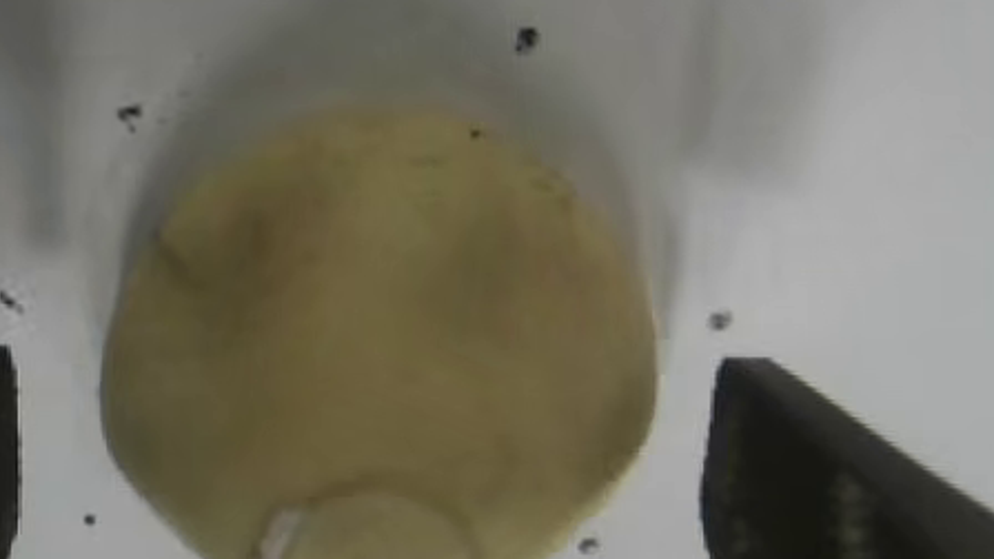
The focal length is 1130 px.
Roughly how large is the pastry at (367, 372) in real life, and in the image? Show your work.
True size ~ 5.5 cm
Edge pixels: (193, 547), (563, 177)
Apparent size = sqrt((563 - 193)**2 + (547 - 177)**2) = 523 px
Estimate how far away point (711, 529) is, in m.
0.121
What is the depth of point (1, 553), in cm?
11.7
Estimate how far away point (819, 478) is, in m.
0.097
